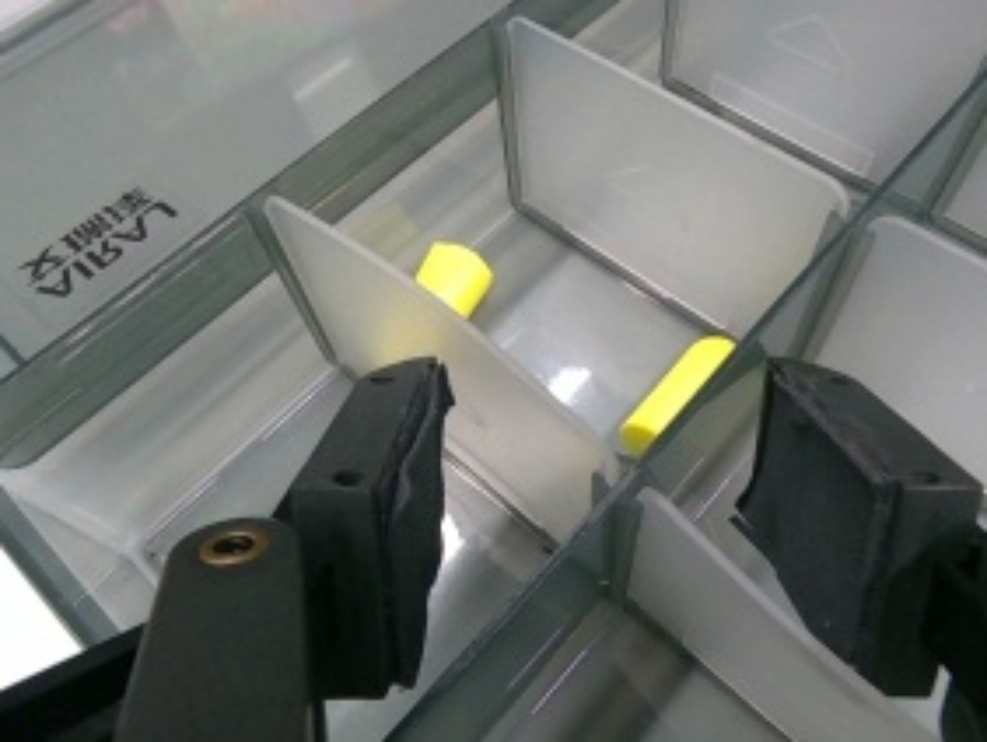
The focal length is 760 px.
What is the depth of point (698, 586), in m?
0.08
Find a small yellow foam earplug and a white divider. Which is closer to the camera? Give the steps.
Small yellow foam earplug: pixel (453, 274), depth ≈ 13.2 cm
White divider: pixel (526, 446), depth ≈ 9.3 cm
Comparison: 9.3 < 13.2
Closer to the camera: white divider
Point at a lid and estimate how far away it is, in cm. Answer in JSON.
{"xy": [40, 138], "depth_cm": 16.9}
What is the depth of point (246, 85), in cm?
17.4
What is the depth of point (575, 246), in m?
0.15
